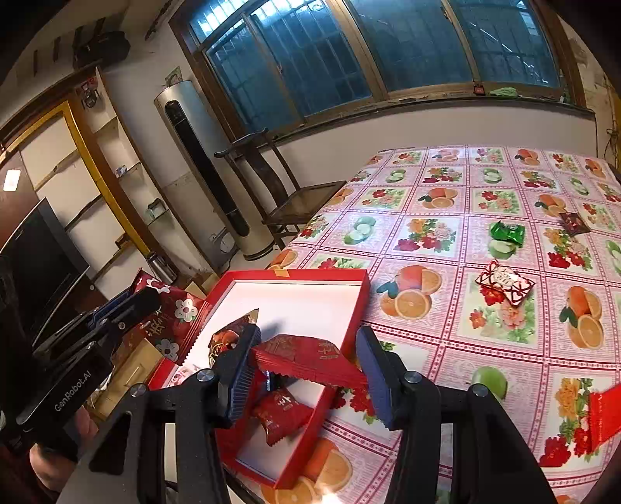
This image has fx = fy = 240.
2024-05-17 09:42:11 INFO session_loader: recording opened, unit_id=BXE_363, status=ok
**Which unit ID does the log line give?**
BXE_363

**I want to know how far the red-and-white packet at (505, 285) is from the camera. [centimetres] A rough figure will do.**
I'd estimate 20 centimetres.

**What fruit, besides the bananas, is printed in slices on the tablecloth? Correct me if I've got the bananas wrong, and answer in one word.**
Oranges

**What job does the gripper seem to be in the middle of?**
It seems to be moving small wrapped packets into or out of a box.

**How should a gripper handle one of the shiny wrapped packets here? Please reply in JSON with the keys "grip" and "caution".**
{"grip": "pinch gently across the middle of the packet", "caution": "avoid squeezing hard, since the wrapper could tear or the contents could be crushed"}

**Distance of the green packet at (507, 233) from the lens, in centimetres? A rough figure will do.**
Maybe 25 centimetres.

